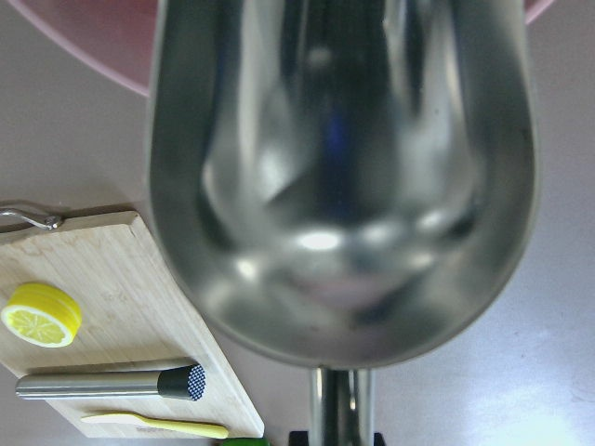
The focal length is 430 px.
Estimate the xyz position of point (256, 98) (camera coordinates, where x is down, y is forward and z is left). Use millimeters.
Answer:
(-39, 138, 14)

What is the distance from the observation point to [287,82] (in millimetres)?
137

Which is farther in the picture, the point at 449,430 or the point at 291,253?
the point at 449,430

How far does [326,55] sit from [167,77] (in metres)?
0.053

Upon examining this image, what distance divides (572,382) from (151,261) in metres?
0.388

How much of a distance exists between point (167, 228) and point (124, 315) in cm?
26.6

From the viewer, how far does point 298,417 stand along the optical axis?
48.9 cm

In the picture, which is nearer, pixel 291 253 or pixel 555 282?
pixel 291 253

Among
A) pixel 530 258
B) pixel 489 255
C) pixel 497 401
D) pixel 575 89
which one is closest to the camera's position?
pixel 489 255

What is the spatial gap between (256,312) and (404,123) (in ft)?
0.244

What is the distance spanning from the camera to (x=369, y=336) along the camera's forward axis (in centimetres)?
12.6

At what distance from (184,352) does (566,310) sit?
0.324 meters

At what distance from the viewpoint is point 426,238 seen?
0.445 feet

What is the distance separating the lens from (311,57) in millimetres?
135

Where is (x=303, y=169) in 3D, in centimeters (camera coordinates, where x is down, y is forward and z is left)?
(-1.6, 13.5, -0.2)

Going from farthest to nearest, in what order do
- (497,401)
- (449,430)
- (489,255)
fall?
(449,430), (497,401), (489,255)

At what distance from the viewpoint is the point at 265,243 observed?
0.134 m

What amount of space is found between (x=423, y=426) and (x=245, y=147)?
17.66 inches

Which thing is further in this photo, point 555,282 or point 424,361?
point 424,361

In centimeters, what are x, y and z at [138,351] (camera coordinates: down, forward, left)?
(12.2, 40.2, 14.9)

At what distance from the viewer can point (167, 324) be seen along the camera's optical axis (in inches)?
14.60

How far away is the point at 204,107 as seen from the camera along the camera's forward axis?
139 mm

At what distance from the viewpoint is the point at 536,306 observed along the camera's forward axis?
334 mm
